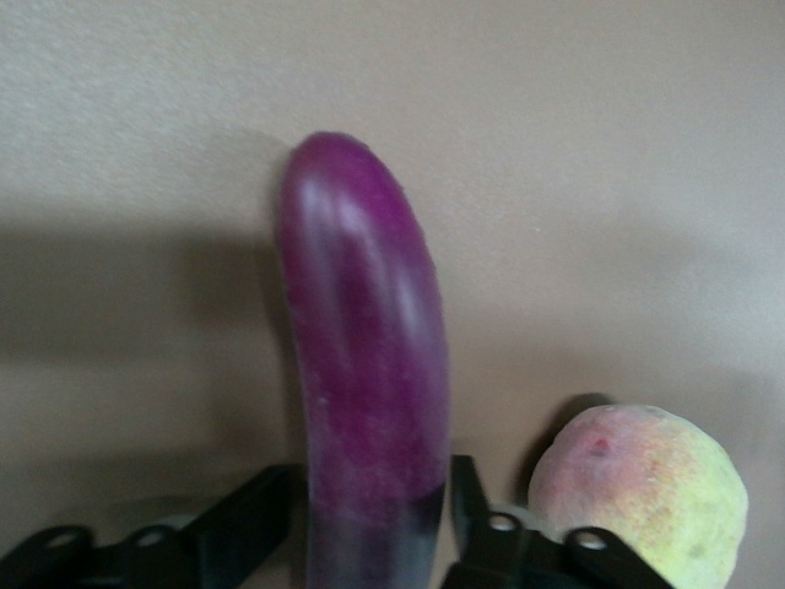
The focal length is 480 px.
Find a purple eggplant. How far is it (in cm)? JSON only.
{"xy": [363, 300], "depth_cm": 11.1}
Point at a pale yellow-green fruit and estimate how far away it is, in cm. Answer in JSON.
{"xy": [633, 471], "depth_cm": 15.5}
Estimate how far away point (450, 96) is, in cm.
14.8
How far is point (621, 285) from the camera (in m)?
0.208
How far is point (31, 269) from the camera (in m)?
0.104
